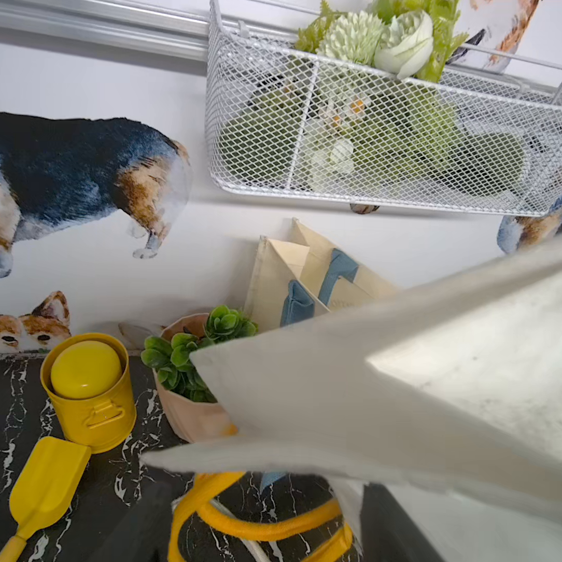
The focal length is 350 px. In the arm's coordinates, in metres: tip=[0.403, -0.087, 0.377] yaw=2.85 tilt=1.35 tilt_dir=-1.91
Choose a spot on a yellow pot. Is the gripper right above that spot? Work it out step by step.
Yellow pot: at (98, 423)
Where the gripper would land: below the picture
Gap right in the picture ≈ -0.144 m
Gap up in the picture ≈ 0.184 m
Picture right, in the arm's axes = (cos(yaw), sin(yaw)) = (cos(2.85), sin(2.85)) = (-0.958, 0.287)
Picture up, in the arm's axes = (-sin(yaw), cos(yaw)) = (-0.287, -0.958)
Move = gap right × picture right + gap up × picture up = -0.144 × (-0.958, 0.287) + 0.184 × (-0.287, -0.958) = (0.085, -0.218) m
Goal = tip + move = (0.403, -0.087) + (0.085, -0.218) = (0.488, -0.305) m
Distance to move = √(0.085² + (-0.218)²) = 0.234 m
Lined up (within 0.02 m)? 0.234 ≥ 0.02, so no
